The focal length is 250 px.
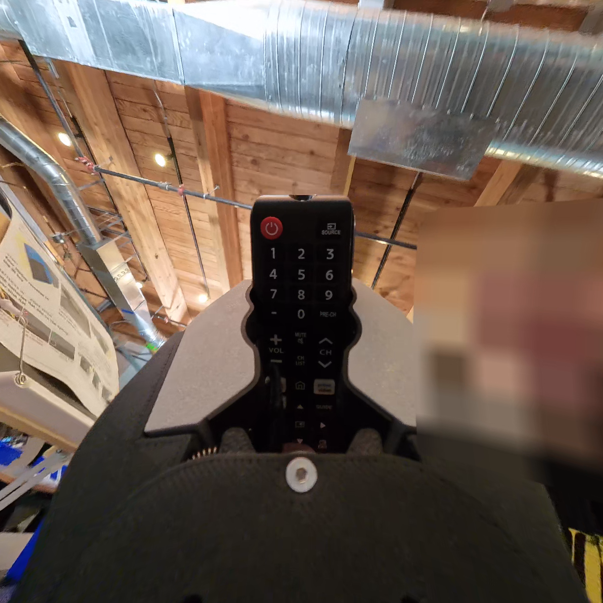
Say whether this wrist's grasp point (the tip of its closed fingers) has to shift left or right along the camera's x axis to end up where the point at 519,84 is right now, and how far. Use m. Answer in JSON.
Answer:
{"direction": "right", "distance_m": 0.973}

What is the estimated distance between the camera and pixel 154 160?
289.9 cm

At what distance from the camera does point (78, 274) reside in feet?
15.247

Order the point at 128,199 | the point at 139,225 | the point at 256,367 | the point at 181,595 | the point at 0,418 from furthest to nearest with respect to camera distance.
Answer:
the point at 139,225 > the point at 128,199 > the point at 0,418 > the point at 256,367 > the point at 181,595

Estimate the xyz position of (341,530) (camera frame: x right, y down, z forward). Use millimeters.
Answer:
(7, 38, 42)

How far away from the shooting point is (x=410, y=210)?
7.975 ft

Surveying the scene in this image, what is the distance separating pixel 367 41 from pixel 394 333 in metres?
1.656

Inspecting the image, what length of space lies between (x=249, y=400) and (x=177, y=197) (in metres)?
3.703

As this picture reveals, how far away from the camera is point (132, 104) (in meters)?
2.545

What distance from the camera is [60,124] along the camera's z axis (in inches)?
116.17

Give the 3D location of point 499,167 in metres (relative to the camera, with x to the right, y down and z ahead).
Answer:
(1.506, -1.018, 1.927)

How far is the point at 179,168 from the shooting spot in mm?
2870

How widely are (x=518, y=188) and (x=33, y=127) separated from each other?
193.61 inches

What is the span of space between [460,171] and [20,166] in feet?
16.014

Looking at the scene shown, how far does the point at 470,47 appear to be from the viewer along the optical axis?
3.657ft

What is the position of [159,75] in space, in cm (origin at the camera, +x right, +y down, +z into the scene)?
(-86.2, -136.7, 153.1)

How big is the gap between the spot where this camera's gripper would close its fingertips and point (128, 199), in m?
3.743

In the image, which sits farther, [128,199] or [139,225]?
[139,225]

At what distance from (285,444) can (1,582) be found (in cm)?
54.3

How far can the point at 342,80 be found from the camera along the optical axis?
1.284 m

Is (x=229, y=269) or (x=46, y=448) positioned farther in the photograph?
(x=229, y=269)

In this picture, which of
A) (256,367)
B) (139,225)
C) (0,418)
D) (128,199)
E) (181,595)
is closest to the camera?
(181,595)

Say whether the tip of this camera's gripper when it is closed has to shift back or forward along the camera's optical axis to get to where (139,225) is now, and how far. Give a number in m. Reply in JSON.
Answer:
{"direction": "forward", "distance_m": 3.119}

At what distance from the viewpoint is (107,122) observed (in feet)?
8.377

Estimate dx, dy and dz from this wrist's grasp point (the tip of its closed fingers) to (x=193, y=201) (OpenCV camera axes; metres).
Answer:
(-1.328, -1.221, 2.961)

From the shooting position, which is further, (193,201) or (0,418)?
(193,201)

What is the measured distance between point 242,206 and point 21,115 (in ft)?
9.467
